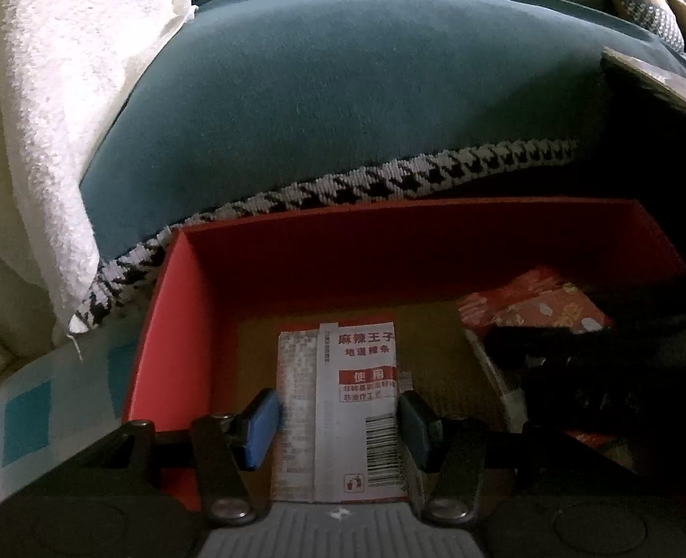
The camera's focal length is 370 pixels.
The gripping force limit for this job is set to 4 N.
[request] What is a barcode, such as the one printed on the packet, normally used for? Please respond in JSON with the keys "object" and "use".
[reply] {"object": "barcode", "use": "identifying a product when it is scanned"}
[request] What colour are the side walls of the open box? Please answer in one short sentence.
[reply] The side walls of the open box are red.
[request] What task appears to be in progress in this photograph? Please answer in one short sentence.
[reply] The gripper appears to be picking up or placing a packet in the open box.
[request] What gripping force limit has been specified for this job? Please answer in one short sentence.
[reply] The specified gripping force limit is 4 N.
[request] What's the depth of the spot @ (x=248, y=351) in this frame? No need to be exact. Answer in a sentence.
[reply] In this image, the depth of the spot @ (x=248, y=351) is roughly 20 centimeters.
